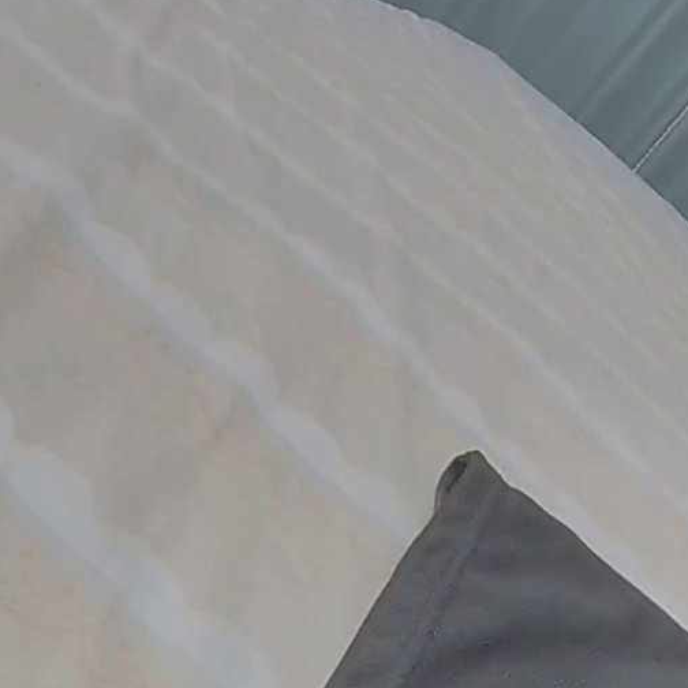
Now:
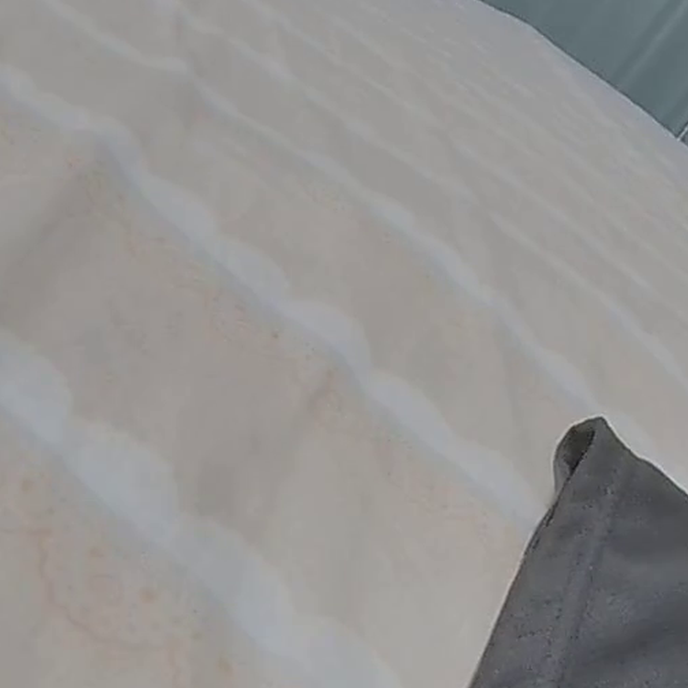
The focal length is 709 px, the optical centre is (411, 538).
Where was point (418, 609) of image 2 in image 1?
[293, 610]
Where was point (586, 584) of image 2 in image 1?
[442, 595]
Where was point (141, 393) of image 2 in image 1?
[71, 423]
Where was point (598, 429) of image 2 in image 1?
[473, 461]
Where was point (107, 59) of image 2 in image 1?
[64, 103]
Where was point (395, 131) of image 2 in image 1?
[331, 171]
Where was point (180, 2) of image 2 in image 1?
[140, 38]
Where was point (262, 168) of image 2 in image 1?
[197, 213]
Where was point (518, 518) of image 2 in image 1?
[393, 536]
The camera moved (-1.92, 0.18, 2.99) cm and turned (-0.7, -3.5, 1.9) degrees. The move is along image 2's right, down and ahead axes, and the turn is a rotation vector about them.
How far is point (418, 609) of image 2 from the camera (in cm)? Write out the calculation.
In image 1: (293, 610)
Lens distortion: small
With the camera's turn undone = (293, 610) rotated by (0.7, 3.5, -1.9) degrees = (339, 604)
Shift in x = 339 - 418 = -79 px
Pixels from centre = 339 - 411 = -72 px
Depth = (focal length × move right - pixels from centre × move ahead) / shift = (709 × (-1.92) - (-72) × 2.99) / (-79) = (-1361.28 - (-215.28)) / (-79) = -1146 / (-79) = 14.5 cm
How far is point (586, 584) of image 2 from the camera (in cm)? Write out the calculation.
In image 1: (442, 595)
Lens distortion: small
With the camera's turn undone = (442, 595) rotated by (0.7, 3.5, -1.9) degrees = (487, 585)
Shift in x = 487 - 586 = -99 px
Pixels from centre = 487 - 411 = 76 px
Depth = (focal length × move right - pixels from centre × move ahead) / shift = (709 × (-1.92) - 76 × 2.99) / (-99) = (-1361.28 - 227.24) / (-99) = -1588.52 / (-99) = 16.0 cm
